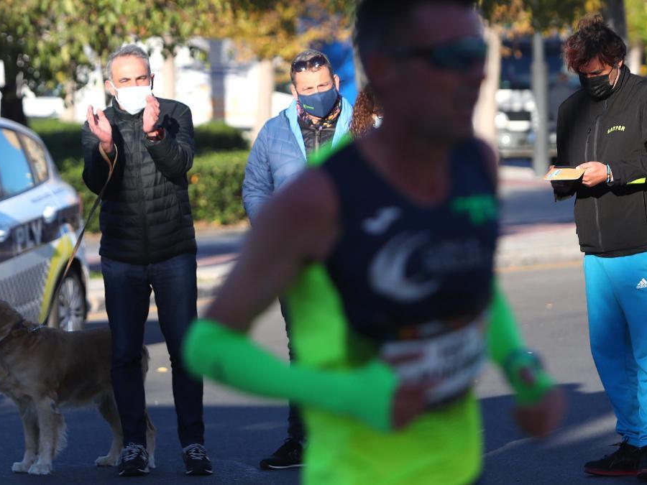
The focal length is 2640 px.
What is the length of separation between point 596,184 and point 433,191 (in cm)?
677

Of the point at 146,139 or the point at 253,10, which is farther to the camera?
the point at 253,10

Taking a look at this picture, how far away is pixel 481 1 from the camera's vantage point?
36179 mm

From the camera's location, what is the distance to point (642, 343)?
1151cm

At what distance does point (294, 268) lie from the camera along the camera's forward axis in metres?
4.60

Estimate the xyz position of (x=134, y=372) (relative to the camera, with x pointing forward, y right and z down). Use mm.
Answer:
(12156, -871, 598)

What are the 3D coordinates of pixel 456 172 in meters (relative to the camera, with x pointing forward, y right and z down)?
(5.08, 0.26, -0.13)

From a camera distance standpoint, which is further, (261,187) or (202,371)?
(261,187)

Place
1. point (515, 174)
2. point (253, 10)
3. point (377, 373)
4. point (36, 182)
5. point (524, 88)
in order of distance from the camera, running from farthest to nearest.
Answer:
point (524, 88)
point (515, 174)
point (253, 10)
point (36, 182)
point (377, 373)

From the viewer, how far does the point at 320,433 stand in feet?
15.8

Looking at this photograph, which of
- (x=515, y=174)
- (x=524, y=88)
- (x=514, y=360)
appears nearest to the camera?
(x=514, y=360)

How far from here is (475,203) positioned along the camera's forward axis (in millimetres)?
5030

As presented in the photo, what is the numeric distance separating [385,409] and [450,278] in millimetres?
579

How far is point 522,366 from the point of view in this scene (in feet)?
17.2

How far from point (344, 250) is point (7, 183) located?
15110mm

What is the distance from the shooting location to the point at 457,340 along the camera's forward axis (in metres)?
4.96

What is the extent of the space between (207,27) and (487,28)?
18.4 m

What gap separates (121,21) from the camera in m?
30.6

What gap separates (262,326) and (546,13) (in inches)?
816

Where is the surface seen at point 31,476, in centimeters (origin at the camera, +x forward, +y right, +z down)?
(1257, -139, 111)

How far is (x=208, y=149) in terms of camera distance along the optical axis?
51.7 m

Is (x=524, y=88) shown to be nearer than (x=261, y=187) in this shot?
No

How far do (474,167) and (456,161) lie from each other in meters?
0.11
